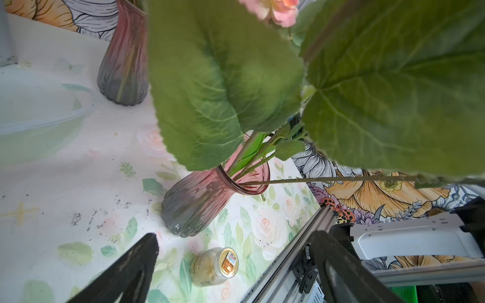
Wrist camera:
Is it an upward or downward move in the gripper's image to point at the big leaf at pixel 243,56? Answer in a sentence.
The gripper should go up.
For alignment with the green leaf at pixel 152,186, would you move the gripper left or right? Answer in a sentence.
It's left for the green leaf at pixel 152,186.
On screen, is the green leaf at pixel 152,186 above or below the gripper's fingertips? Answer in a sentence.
In the picture, the green leaf at pixel 152,186 is above the gripper's fingertips.
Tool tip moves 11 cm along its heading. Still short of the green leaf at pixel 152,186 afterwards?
yes
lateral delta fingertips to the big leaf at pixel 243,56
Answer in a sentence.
That's 0.2 cm right.
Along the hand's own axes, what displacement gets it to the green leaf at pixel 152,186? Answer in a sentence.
In the end effector's own frame, reaching the green leaf at pixel 152,186 takes a move of 17.5 cm left, 13.9 cm down and 21.6 cm forward.
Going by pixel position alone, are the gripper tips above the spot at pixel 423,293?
Yes.
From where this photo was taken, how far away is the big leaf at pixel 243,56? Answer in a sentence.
The big leaf at pixel 243,56 sits about 6.0 cm away.
